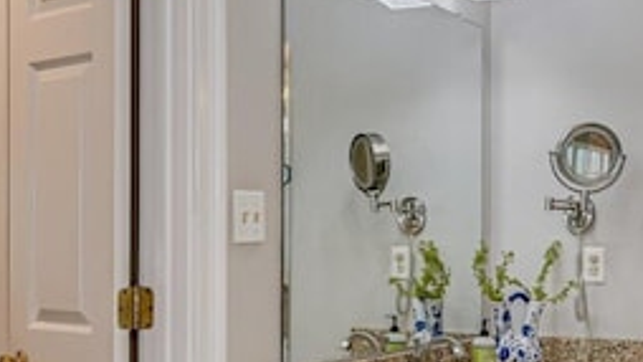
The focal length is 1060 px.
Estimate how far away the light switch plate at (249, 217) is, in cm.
236.3
